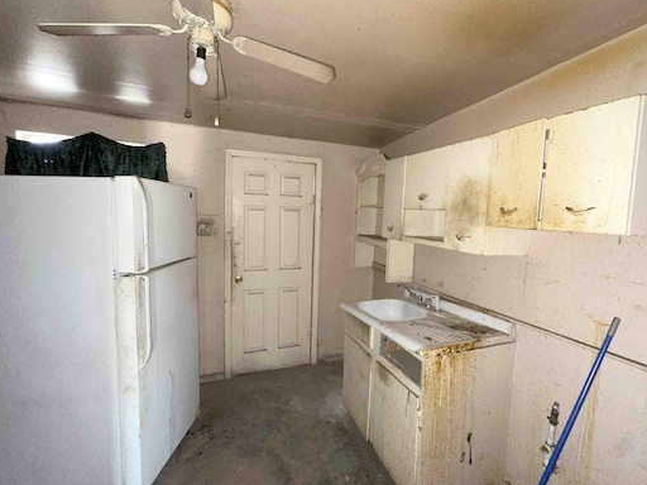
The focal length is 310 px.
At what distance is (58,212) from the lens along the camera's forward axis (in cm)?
165

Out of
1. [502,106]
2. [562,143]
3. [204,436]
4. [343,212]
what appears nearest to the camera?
[562,143]

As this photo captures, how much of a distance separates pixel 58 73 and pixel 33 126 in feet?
2.96

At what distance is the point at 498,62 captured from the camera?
146 centimetres

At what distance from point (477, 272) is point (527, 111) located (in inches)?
39.9

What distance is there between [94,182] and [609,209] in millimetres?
2215

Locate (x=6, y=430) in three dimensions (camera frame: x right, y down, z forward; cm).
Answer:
(-156, 93, 176)

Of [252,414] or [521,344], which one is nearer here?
[521,344]

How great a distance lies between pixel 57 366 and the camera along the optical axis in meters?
1.73

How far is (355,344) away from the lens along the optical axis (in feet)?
7.39

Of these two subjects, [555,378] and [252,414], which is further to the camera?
[252,414]

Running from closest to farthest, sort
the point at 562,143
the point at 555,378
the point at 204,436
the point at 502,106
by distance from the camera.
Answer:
the point at 562,143 → the point at 555,378 → the point at 502,106 → the point at 204,436

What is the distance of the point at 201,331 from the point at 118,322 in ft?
4.82

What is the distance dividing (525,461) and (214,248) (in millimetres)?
2850

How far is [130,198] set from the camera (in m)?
1.65

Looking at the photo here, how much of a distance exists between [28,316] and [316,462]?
1810mm

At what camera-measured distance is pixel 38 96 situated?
8.05 ft

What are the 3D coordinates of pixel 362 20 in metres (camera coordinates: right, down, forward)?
(0.17, -0.91, 1.24)

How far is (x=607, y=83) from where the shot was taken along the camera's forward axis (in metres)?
1.24

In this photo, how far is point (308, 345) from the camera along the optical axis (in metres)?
3.44

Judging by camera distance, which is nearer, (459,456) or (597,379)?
(597,379)

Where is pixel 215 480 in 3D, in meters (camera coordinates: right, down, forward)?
(-0.63, 1.44, 1.99)

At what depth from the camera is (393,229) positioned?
232 cm
